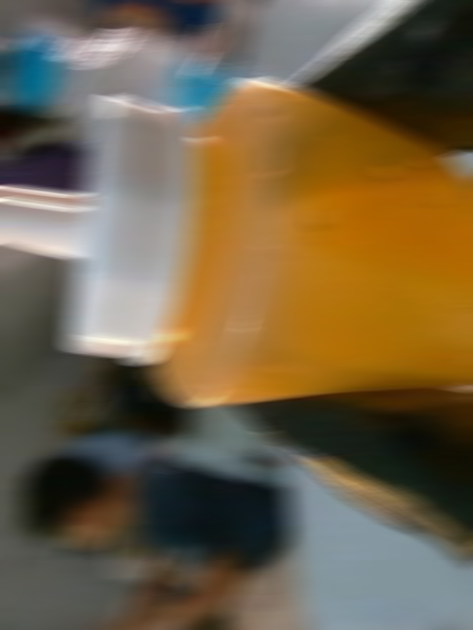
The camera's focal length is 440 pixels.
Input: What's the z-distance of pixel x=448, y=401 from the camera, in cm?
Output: The range from the camera to pixel x=448, y=401 is 6 cm.
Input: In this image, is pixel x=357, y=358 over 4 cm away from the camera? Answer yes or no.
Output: yes
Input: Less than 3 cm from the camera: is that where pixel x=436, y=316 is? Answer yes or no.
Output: no
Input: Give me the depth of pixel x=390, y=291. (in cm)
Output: Pixel x=390, y=291 has a depth from the camera of 6 cm.
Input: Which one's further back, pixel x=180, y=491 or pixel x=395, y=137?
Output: Of pixel x=180, y=491 and pixel x=395, y=137, the one sitting further away is pixel x=180, y=491.
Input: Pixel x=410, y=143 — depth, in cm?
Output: The depth of pixel x=410, y=143 is 6 cm.
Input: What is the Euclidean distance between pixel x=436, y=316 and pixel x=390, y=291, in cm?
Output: The segment joining pixel x=436, y=316 and pixel x=390, y=291 has a length of 1 cm.
